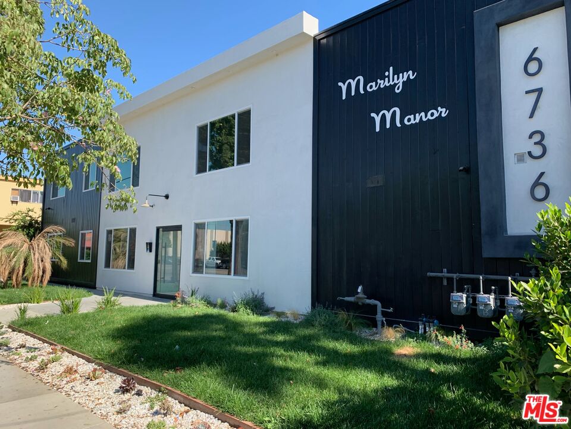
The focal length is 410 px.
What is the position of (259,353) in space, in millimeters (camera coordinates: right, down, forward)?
(-339, 1812, 5332)

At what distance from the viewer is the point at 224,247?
426 inches

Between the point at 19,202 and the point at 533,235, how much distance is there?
30460 millimetres

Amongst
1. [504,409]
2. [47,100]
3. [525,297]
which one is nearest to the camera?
[525,297]

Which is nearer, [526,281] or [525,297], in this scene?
[525,297]

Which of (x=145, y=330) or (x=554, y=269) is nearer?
(x=554, y=269)

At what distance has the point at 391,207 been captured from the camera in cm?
750

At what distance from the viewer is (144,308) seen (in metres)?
9.28

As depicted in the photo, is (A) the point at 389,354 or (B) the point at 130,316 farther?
(B) the point at 130,316

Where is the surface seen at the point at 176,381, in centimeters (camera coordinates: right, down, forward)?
(-120, 183, 448)

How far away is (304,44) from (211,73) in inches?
118

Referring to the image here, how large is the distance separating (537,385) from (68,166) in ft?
19.5

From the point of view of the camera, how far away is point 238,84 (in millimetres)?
11023

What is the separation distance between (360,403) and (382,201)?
4561 mm

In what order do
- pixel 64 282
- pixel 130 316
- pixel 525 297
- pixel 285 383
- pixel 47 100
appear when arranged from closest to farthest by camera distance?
1. pixel 525 297
2. pixel 285 383
3. pixel 47 100
4. pixel 130 316
5. pixel 64 282

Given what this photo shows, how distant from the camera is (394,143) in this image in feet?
24.9

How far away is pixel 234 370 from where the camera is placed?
15.3 feet

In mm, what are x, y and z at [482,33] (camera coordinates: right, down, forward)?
(3175, -2925, 6570)

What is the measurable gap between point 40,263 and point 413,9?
13.6 meters

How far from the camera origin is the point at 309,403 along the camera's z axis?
3703 mm

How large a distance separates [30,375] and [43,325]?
2607 mm

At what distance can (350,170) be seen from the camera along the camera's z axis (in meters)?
8.22

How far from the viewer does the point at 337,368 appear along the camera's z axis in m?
4.71
